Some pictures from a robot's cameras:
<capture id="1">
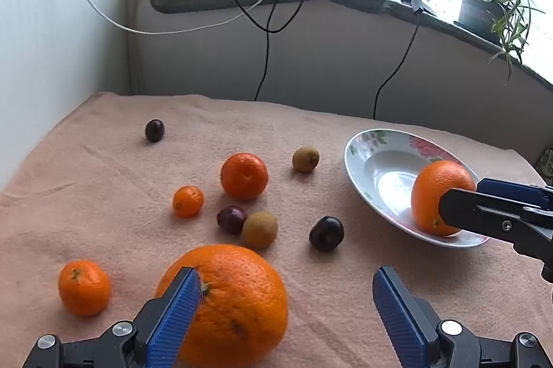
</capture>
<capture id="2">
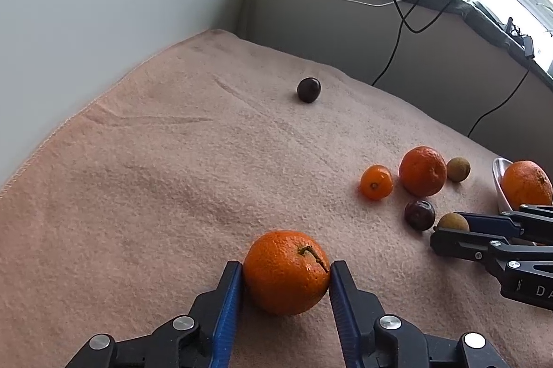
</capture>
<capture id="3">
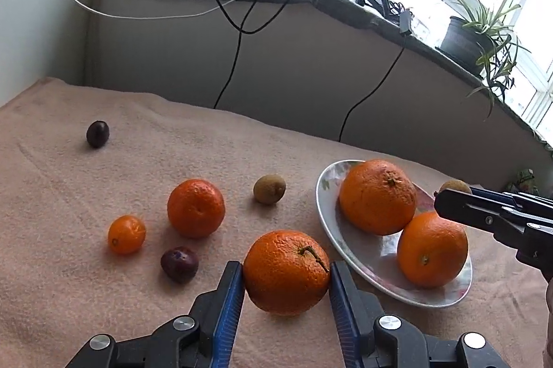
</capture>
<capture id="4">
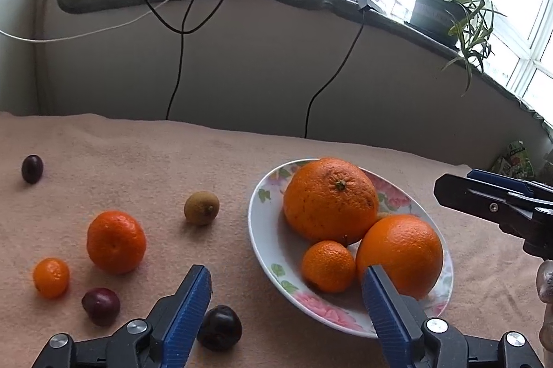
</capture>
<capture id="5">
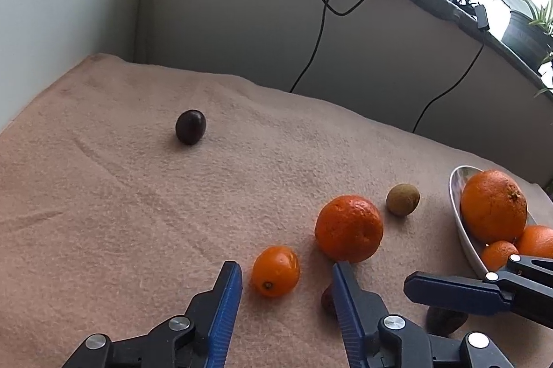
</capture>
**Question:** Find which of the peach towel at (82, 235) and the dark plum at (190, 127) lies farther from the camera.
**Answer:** dark plum

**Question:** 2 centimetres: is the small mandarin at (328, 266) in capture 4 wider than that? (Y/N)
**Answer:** Y

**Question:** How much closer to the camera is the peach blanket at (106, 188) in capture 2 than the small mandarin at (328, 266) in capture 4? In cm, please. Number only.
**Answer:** 4.5

